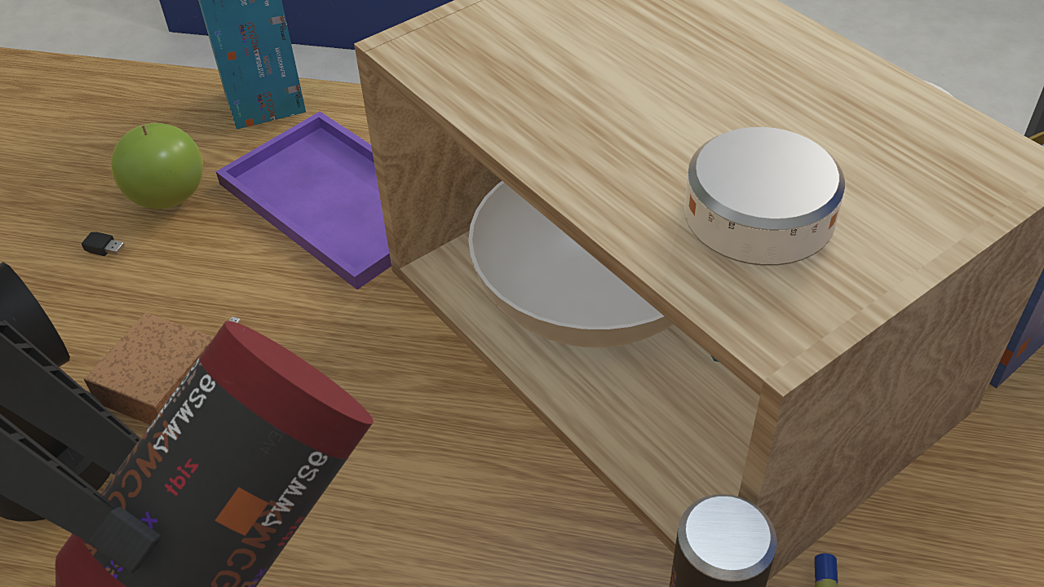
Operator: How far back from the lens is the plug seen at <101, 244> (millimetres)?
Robot: 923 millimetres.
Operator: The can seen at <763, 196> is how far from the camera (millimetres)?
Robot: 568 millimetres.
Operator: How far off is the plug seen at <101, 244> from the tray seen at <318, 195> (millimetres)?
Robot: 191 millimetres.
